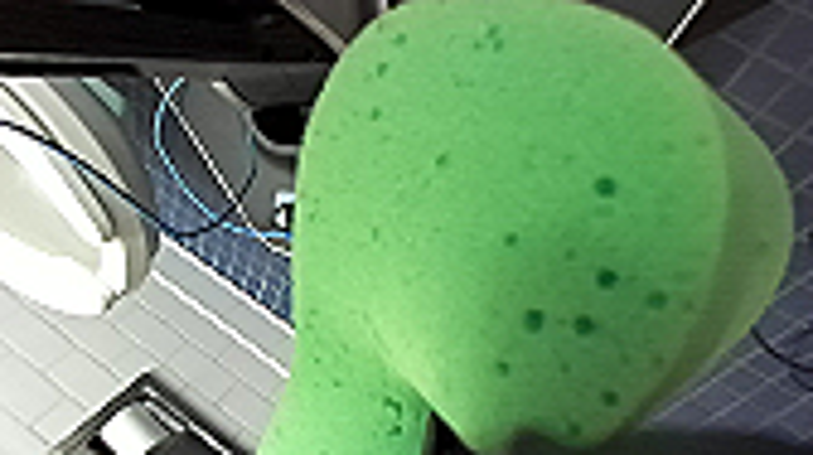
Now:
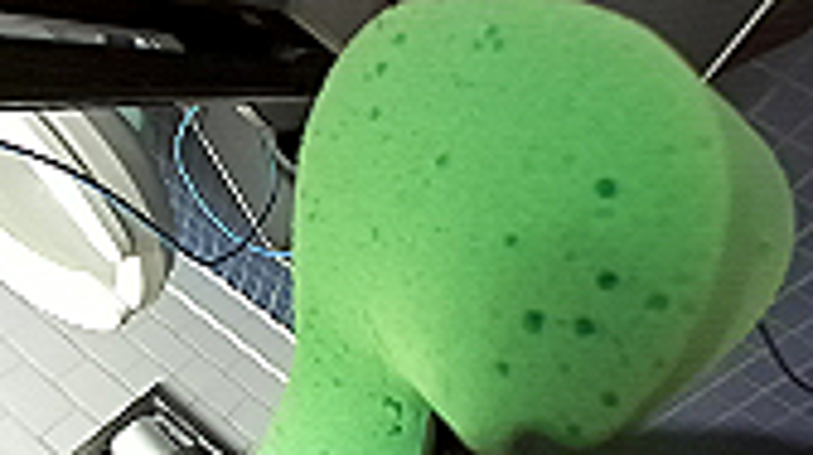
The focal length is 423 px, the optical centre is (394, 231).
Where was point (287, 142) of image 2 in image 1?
[264, 118]
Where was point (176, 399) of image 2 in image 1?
[166, 385]
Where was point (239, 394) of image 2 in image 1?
[229, 380]
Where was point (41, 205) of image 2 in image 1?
[19, 191]
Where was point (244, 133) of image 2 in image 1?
[221, 110]
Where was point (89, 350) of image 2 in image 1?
[77, 340]
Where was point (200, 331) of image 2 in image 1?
[186, 317]
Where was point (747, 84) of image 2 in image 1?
[718, 58]
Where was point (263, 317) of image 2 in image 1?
[249, 302]
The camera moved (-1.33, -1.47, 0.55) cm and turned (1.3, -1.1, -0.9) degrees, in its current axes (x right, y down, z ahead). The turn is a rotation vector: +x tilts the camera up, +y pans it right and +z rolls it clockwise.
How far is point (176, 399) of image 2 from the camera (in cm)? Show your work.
Same point in image 1: (166, 385)
Lens distortion: small
Corrected for the turn = (166, 385) rotated by (-1.3, 1.1, 0.9) degrees = (172, 391)
Disparity in y = 391 - 399 = -8 px, too small to triangulate
Depth by eye ≈ 95.8 cm
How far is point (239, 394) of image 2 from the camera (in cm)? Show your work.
Same point in image 1: (229, 380)
Lens distortion: small
Corrected for the turn = (229, 380) rotated by (-1.3, 1.1, 0.9) degrees = (235, 387)
Disparity in y = 387 - 394 = -7 px, too small to triangulate
Depth by eye ≈ 100.1 cm
